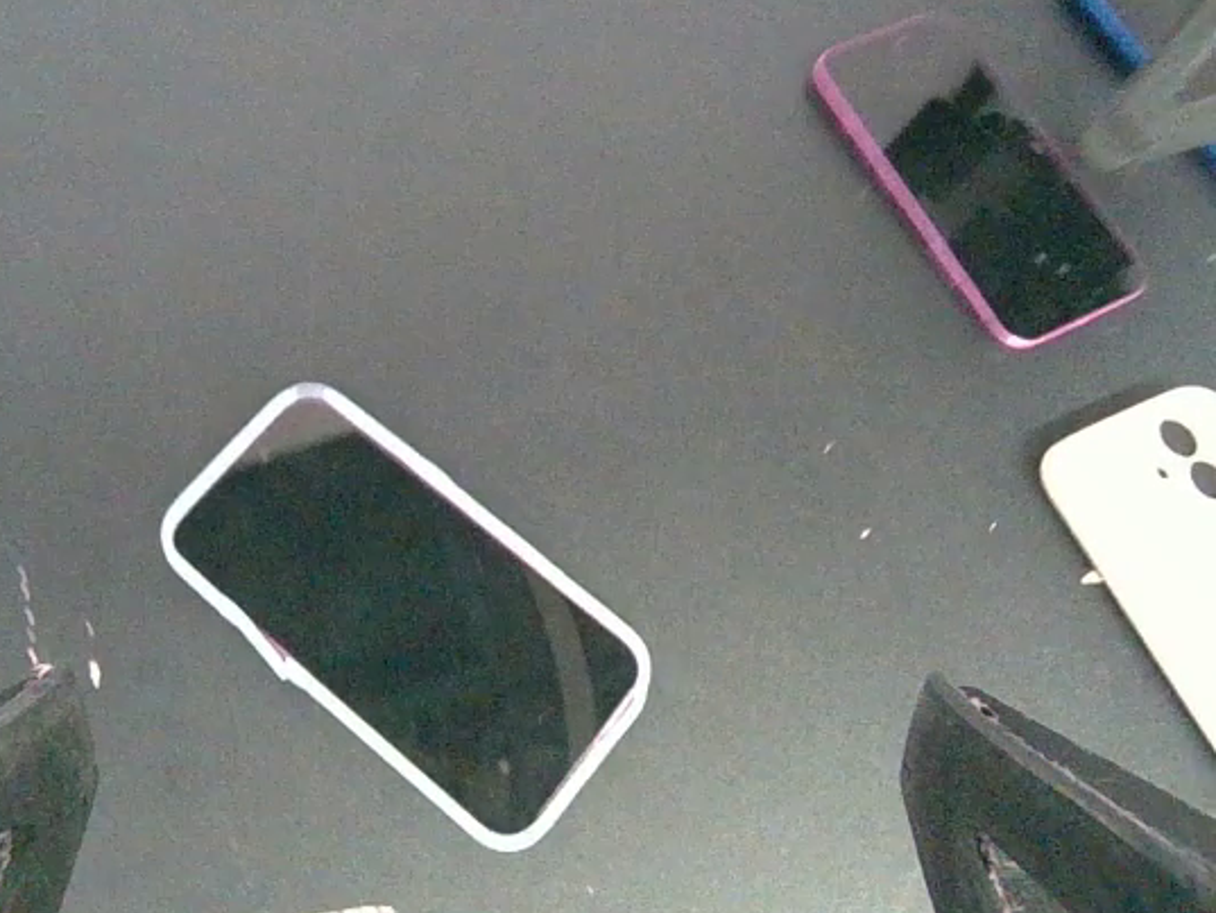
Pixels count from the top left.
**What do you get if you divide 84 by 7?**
84 divided by 7 is 12.

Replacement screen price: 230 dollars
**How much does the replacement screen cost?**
230 dollars

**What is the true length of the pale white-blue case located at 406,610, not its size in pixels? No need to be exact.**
around 16 centimetres

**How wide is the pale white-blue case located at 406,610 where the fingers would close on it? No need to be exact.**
around 8 centimetres

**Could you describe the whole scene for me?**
A dark grey surface holds a phone in a white case, a phone with a pink edge, and a cream-coloured phone or case with camera holes that is partly out of view. Dark gripper fingers reach in from the lower left and lower right. Something blue and a greyish, blurry object can be seen in the top right corner.

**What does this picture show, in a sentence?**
It shows a few phones or phone cases lying on a dark grey surface, with the dark fingers of a gripper at the bottom edges.

